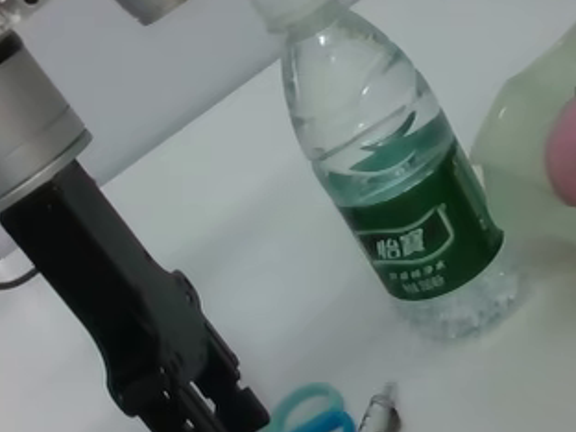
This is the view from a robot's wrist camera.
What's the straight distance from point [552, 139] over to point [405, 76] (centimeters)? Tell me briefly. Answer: Point [552, 139] and point [405, 76] sit about 8.2 centimeters from each other.
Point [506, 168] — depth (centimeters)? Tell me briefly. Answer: Along the camera's viewing axis, point [506, 168] is 49.1 centimeters out.
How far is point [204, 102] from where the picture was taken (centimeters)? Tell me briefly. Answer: Measured from the camera, point [204, 102] is 90.6 centimeters away.
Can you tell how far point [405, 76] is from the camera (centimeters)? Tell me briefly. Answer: In this image, the depth of point [405, 76] is roughly 44.9 centimeters.
